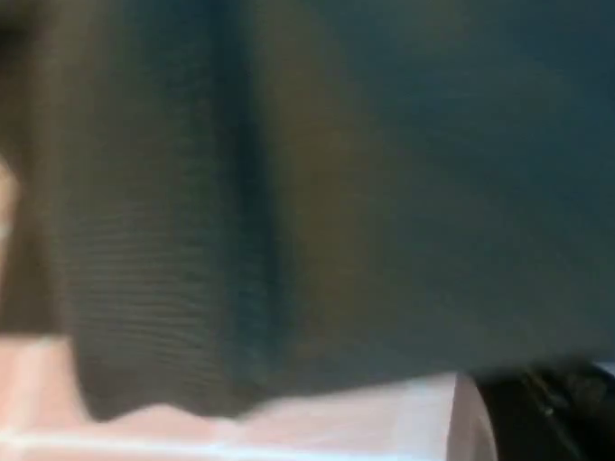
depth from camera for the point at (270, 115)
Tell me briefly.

It's roughly 11.5 centimeters from the lens.

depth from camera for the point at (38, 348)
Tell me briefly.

It's roughly 15.5 centimeters from the lens.

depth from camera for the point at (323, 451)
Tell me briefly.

It's roughly 19.1 centimeters from the lens.

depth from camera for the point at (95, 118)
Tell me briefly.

It's roughly 10.8 centimeters from the lens.

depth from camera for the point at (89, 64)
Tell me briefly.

It's roughly 10.8 centimeters from the lens.

